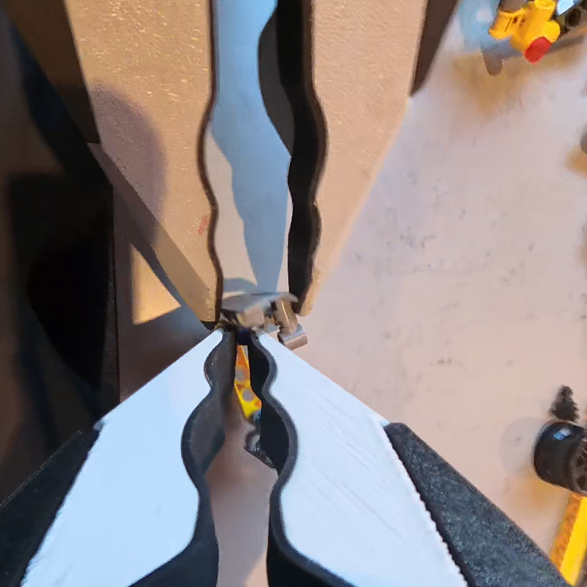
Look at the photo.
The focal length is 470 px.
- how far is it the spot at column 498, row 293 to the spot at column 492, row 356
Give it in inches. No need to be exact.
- 1 in
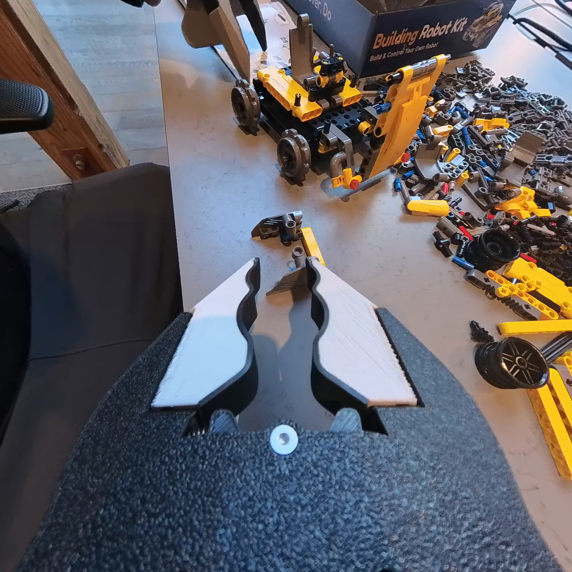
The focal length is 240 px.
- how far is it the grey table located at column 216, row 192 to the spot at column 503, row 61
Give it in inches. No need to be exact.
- 19 in
